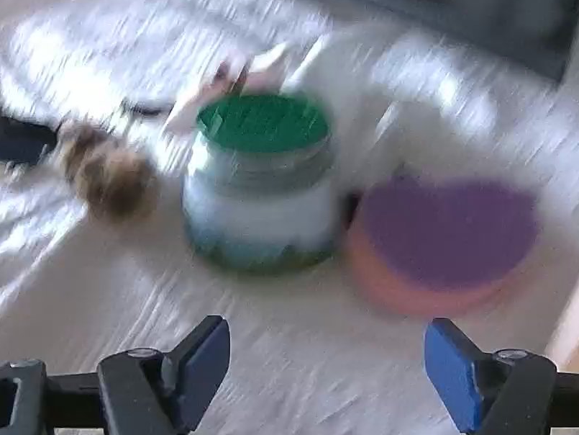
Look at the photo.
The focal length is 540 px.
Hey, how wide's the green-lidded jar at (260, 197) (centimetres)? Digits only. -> 7.2
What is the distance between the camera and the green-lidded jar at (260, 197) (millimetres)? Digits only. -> 241
